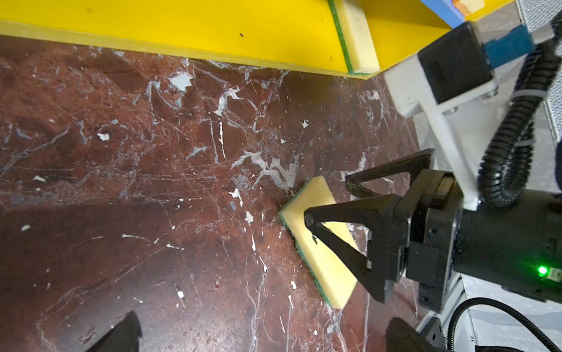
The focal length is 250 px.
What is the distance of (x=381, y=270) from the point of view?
0.165 metres

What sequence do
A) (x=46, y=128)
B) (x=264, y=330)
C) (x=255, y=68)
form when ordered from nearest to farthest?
(x=46, y=128)
(x=264, y=330)
(x=255, y=68)

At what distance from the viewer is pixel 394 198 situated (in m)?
0.163

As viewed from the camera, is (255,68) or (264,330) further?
(255,68)

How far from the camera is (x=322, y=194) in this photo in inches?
11.16

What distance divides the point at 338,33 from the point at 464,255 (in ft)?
1.128

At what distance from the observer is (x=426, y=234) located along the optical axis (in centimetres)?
15.0

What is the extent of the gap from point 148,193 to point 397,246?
0.545 ft

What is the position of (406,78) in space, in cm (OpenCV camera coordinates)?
(7.2, -5.3, 15.7)

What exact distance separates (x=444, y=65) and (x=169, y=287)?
0.213 m

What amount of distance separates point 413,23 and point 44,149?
47.1 centimetres

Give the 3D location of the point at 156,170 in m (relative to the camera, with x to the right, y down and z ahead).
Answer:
(-0.093, -0.004, 0.180)

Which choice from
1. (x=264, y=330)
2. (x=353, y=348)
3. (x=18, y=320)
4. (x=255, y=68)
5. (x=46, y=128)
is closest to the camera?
(x=18, y=320)

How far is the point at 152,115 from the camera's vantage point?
0.187 m

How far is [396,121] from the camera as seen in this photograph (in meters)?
0.536

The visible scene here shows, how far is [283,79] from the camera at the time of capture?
0.306 m

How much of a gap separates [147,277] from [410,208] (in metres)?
0.172

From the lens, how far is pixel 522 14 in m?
0.465

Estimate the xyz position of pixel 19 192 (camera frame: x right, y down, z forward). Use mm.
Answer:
(-143, 8, 126)

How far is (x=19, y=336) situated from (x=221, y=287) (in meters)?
0.119

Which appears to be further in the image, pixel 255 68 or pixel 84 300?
pixel 255 68

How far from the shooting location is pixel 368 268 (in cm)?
18.0

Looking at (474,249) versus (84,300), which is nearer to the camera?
(84,300)
